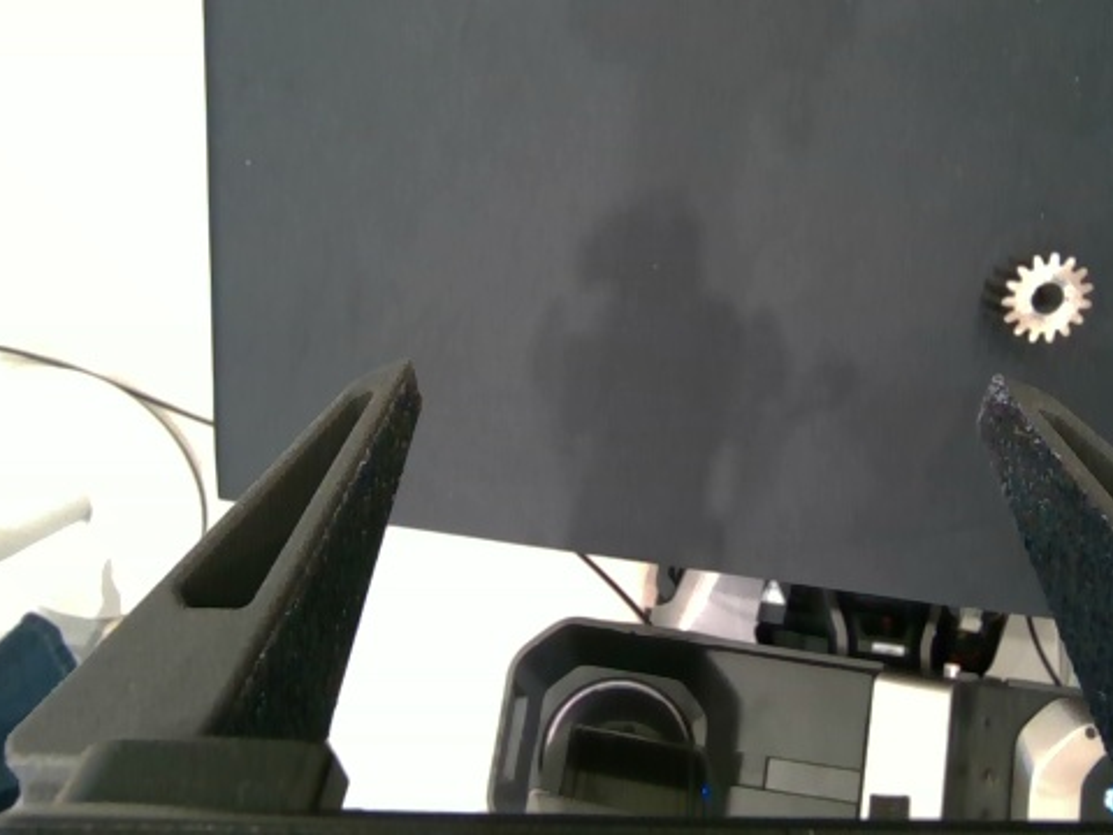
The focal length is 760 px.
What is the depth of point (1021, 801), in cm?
49.0
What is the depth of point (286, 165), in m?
0.37
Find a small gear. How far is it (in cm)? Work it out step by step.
Pixel: (1042, 288)
Opposite edges: (1004, 313), (1088, 282)
Size in pixels = sqrt((1088 - 1004)^2 + (313 - 282)^2) = 90 px
Real size: about 4.1 cm
Depth = focal length * real size / size in pixels = 760 * 4.1 / 90 = 34.6 cm
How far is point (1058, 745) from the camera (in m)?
0.49
